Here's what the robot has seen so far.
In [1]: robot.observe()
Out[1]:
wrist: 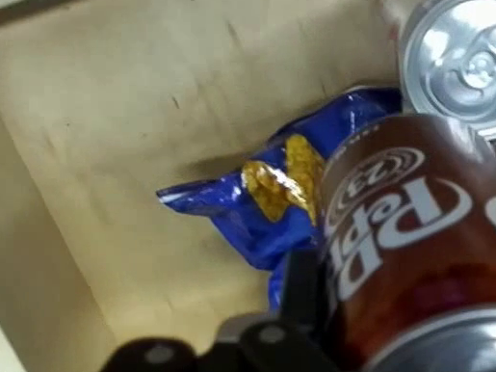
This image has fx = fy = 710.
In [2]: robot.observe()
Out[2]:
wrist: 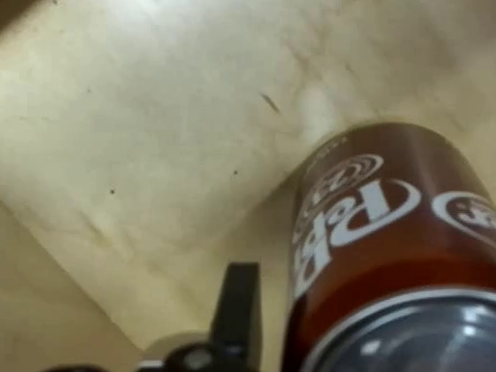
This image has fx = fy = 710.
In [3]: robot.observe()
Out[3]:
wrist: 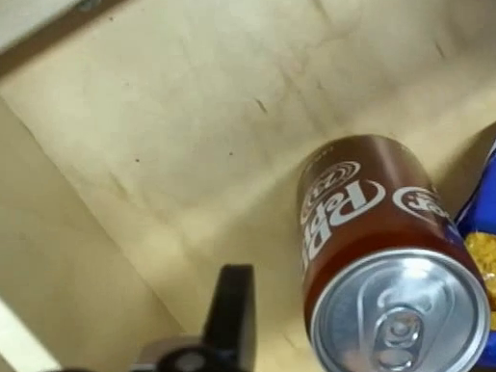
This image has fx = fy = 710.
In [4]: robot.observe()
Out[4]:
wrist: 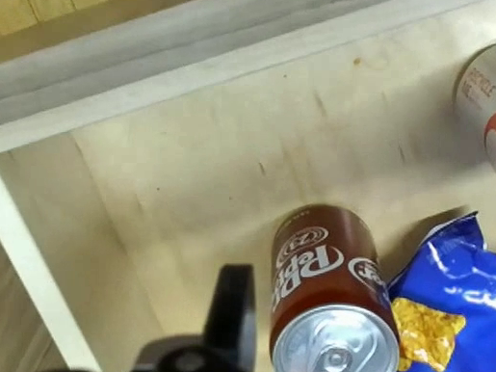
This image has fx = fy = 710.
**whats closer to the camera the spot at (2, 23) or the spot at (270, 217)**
the spot at (270, 217)

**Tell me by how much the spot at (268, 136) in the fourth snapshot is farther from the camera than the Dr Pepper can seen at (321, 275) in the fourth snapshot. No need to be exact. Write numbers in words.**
sixty-eight millimetres

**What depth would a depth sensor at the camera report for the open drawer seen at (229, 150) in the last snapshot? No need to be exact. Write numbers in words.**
three hundred seventy-seven millimetres

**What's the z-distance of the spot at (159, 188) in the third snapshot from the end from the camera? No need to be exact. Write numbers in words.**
two hundred twenty-six millimetres

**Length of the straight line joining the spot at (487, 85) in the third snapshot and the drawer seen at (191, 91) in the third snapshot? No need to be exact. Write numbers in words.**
one hundred twenty-one millimetres

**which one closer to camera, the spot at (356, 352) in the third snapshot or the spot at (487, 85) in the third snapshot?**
the spot at (356, 352) in the third snapshot

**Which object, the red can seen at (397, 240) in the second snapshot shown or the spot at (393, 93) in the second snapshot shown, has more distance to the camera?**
the spot at (393, 93) in the second snapshot shown

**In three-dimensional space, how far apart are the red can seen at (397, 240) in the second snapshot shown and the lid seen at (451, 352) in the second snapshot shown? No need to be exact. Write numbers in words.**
twenty-five millimetres

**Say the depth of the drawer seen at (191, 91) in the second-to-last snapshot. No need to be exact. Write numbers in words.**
two hundred ninety-one millimetres

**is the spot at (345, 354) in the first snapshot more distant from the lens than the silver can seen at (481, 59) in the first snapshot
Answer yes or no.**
no

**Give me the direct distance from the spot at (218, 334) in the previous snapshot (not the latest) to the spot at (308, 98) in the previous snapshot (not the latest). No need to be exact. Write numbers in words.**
one hundred seventy-seven millimetres

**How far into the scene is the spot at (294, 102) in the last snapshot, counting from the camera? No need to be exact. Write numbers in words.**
three hundred sixty-five millimetres

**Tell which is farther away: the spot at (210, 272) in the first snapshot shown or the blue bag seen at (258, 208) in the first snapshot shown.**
the spot at (210, 272) in the first snapshot shown

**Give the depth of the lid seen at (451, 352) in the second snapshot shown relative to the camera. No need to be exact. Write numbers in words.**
one hundred twenty-four millimetres

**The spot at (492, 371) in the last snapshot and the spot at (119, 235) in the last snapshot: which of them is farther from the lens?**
the spot at (119, 235) in the last snapshot

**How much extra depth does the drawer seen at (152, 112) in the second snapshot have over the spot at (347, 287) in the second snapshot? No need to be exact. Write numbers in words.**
eighty-six millimetres

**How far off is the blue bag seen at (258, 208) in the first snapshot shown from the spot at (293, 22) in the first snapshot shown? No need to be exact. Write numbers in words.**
ninety-five millimetres

